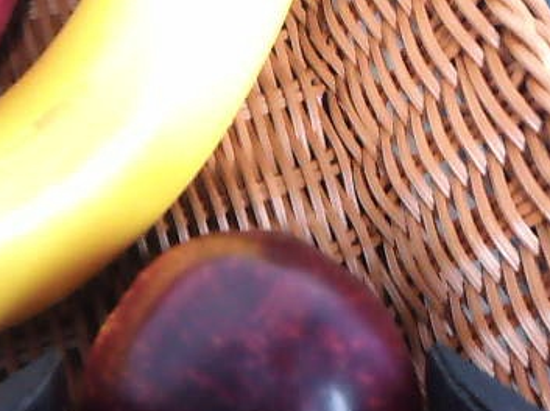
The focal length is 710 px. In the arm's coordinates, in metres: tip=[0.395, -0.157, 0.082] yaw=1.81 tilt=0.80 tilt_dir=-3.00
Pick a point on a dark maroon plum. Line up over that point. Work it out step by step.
Dark maroon plum: at (253, 400)
Going straight down, the gripper lands at: (254, 368)
Gap right in the image ~ -0.001 m
Gap up in the image ~ -0.008 m
Image right, in the arm's axes = (cos(yaw), sin(yaw)) = (cos(1.81), sin(1.81)) = (-0.237, 0.972)
Image up, in the arm's axes = (-sin(yaw), cos(yaw)) = (-0.972, -0.237)
Move = gap right * image right + gap up * image up = -0.001 * (-0.237, 0.972) + (-0.008) * (-0.972, -0.237) = (0.008, 0.001) m
New position = tip + move = (0.395, -0.157) + (0.008, 0.001) = (0.403, -0.156) m
Distance to move = sqrt(0.008**2 + 0.001**2) = 0.008 m
Lined up before the move (within 0.02 m)? 0.008 < 0.02, so yes
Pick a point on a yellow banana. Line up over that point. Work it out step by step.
Yellow banana: at (49, 119)
Going straight down, the gripper lands at: (254, 368)
Gap right in the image ~ -0.038 m
Gap up in the image ~ 0.046 m
Image right, in the arm's axes = (cos(yaw), sin(yaw)) = (cos(1.81), sin(1.81)) = (-0.237, 0.972)
Image up, in the arm's axes = (-sin(yaw), cos(yaw)) = (-0.972, -0.237)
Move = gap right * image right + gap up * image up = -0.038 * (-0.237, 0.972) + 0.046 * (-0.972, -0.237) = (-0.036, -0.048) m
New position = tip + move = (0.395, -0.157) + (-0.036, -0.048) = (0.359, -0.205) m
Distance to move = sqrt((-0.036)**2 + (-0.048)**2) = 0.060 m
Lined up before the move (within 0.02 m)? 0.060 >= 0.02, so no
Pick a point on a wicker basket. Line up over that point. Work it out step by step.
Wicker basket: at (486, 134)
Going straight down, the gripper lands at: (254, 368)
Gap right in the image ~ 0.052 m
Gap up in the image ~ 0.052 m
Image right, in the arm's axes = (cos(yaw), sin(yaw)) = (cos(1.81), sin(1.81)) = (-0.237, 0.972)
Image up, in the arm's axes = (-sin(yaw), cos(yaw)) = (-0.972, -0.237)
Move = gap right * image right + gap up * image up = 0.052 * (-0.237, 0.972) + 0.052 * (-0.972, -0.237) = (-0.063, 0.038) m
New position = tip + move = (0.395, -0.157) + (-0.063, 0.038) = (0.332, -0.119) m
Distance to move = sqrt((-0.063)**2 + 0.038**2) = 0.074 m
Lined up before the move (within 0.02 m)? 0.074 >= 0.02, so no
